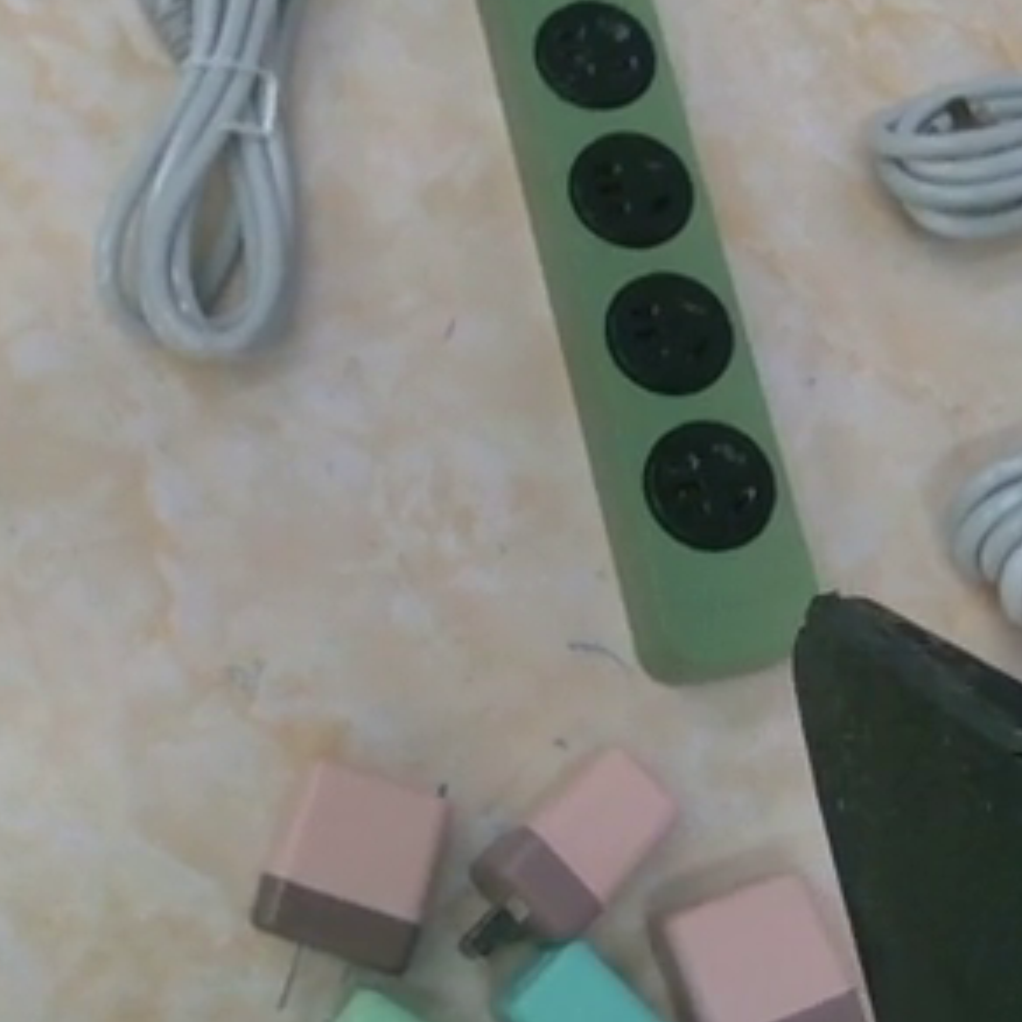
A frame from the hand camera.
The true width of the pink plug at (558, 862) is 2.8 centimeters.
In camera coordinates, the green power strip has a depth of 41.6 centimeters.
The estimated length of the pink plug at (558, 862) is 6.3 centimeters.
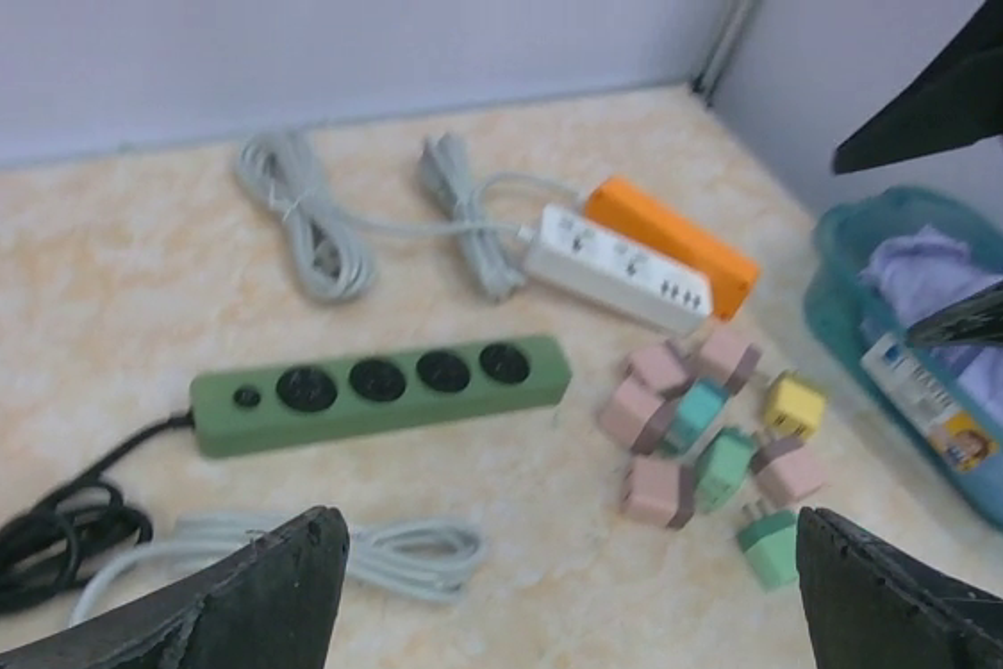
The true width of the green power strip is 5.0 centimeters.
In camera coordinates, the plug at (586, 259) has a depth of 59.4 centimeters.
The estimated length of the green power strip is 24.6 centimeters.
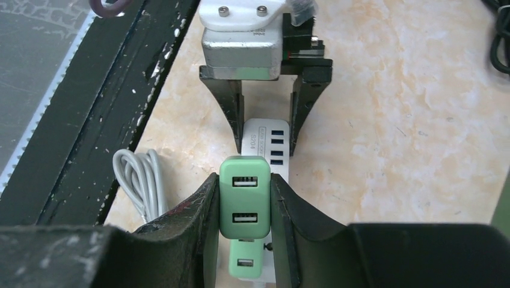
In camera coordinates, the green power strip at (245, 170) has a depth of 12.8 centimeters.
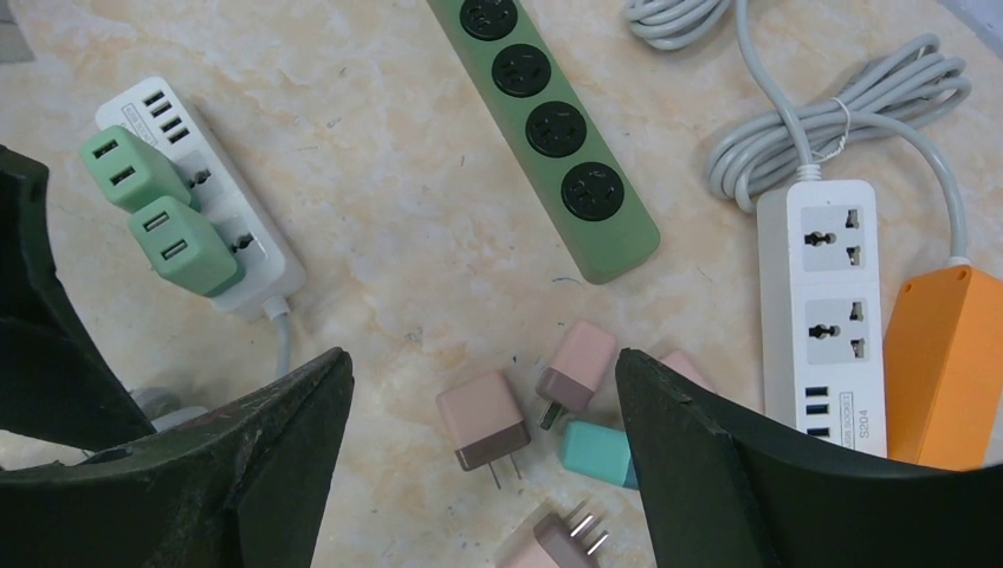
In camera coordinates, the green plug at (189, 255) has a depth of 24.3 centimeters.
